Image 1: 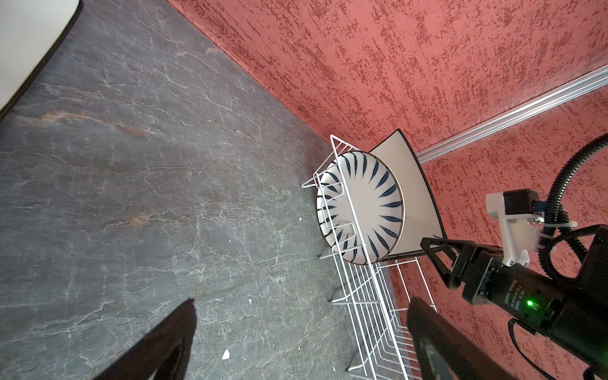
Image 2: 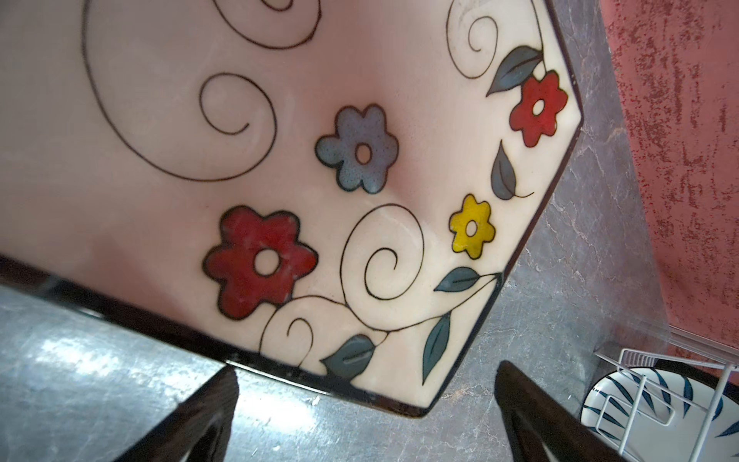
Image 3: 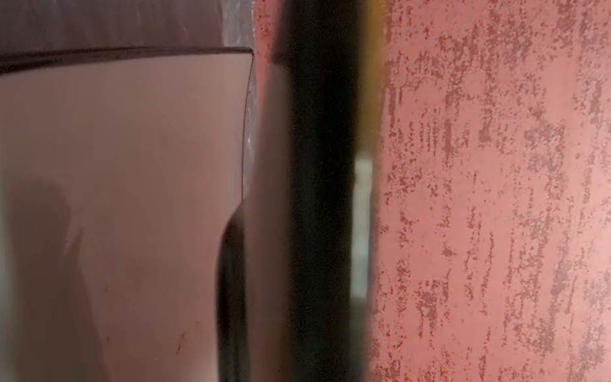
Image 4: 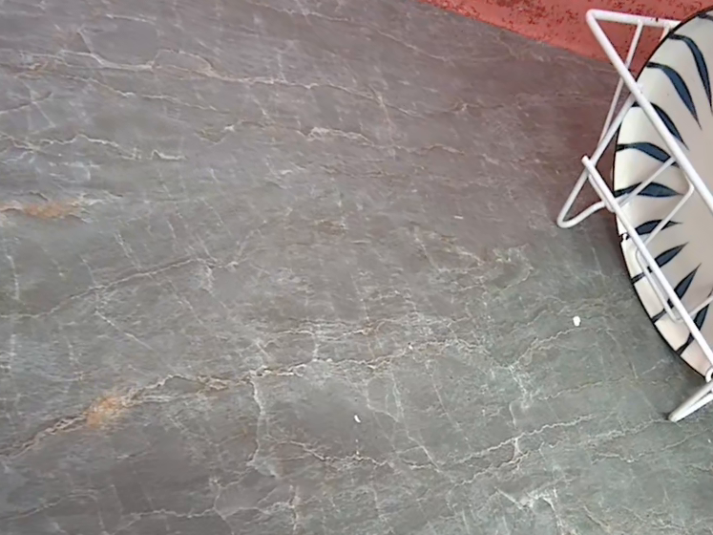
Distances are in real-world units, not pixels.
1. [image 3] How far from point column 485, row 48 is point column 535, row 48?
Straight line: 0.039 meters.
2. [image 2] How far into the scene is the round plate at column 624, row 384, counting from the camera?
It's about 0.382 meters away.
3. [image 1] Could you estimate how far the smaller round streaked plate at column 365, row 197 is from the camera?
Looks like 0.398 meters.
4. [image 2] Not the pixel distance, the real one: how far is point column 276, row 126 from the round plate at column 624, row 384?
Best guess: 0.561 meters.
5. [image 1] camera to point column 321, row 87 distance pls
Its depth is about 0.543 meters.
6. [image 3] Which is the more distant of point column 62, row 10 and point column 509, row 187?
I think point column 509, row 187.
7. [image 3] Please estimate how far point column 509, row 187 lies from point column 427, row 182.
About 0.072 meters apart.
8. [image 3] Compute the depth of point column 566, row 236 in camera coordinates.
Somewhere near 0.441 meters.
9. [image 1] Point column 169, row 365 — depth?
It's 0.081 meters away.
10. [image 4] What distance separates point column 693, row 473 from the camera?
That's 0.355 meters.
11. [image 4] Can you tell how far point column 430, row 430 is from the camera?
Estimated at 0.320 meters.
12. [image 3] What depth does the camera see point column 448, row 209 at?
Roughly 0.451 meters from the viewpoint.
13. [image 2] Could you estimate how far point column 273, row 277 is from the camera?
Around 0.100 meters.
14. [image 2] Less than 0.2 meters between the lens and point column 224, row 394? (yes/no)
Yes.
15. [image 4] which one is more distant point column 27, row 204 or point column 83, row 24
The farther one is point column 83, row 24.
